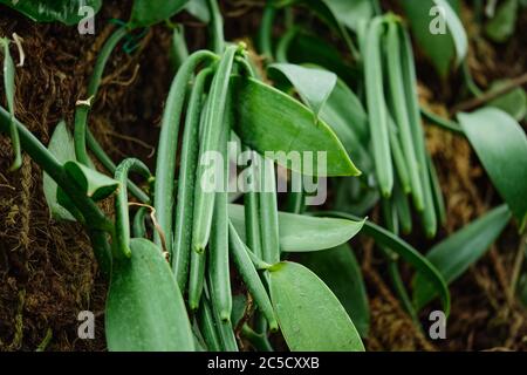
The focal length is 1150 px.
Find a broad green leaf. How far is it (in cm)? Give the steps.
Location: (303, 230)
Endpoints: (232, 222), (354, 236)
Apparent span = √((354 − 232)² + (236 − 222)²) = 123 px
Physical span ≈ 8.6 cm
Distance from the camera = focal length × physical span ÷ apparent span = 1150 × 8.6 ÷ 123 = 80.4 cm
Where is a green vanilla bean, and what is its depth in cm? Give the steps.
Location: (189, 181)
Endpoints: (179, 286), (203, 70)
Apparent span = √((203 − 179)² + (286 − 70)²) = 217 px
Physical span ≈ 14.4 cm
Distance from the camera = focal length × physical span ÷ apparent span = 1150 × 14.4 ÷ 217 = 76.3 cm
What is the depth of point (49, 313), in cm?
80.3
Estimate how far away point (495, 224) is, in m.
1.032
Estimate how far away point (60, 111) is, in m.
0.860
